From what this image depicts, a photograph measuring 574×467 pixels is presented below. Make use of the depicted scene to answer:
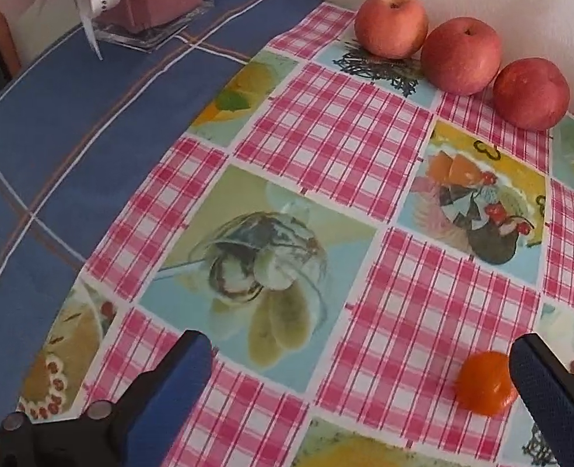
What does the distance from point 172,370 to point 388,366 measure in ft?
0.473

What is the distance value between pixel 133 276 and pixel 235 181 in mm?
94

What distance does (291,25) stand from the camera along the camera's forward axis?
13.33 inches

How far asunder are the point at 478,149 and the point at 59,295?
1.118ft

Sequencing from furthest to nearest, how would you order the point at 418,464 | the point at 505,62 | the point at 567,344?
the point at 505,62, the point at 567,344, the point at 418,464

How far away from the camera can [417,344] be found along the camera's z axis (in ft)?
0.649

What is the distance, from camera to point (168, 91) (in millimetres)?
289

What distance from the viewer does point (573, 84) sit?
0.280 metres

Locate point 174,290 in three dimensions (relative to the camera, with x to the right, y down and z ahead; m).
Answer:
(-0.070, 0.035, 0.213)

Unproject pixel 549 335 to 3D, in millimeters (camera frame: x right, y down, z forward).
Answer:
(179, 74, 193)

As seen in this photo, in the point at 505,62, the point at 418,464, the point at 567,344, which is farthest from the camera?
the point at 505,62

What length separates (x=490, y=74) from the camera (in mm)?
262

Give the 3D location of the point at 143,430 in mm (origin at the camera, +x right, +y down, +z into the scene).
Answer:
(-35, 44, 69)

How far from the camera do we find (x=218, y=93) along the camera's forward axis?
285 millimetres

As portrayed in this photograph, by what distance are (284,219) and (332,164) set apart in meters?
0.055

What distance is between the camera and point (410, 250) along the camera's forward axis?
224 mm

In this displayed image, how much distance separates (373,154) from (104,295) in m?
0.212

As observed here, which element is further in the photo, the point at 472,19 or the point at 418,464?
the point at 472,19

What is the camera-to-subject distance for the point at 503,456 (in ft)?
0.531

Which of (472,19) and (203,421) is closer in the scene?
(203,421)

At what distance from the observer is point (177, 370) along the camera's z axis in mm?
89

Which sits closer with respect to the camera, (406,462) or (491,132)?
(406,462)
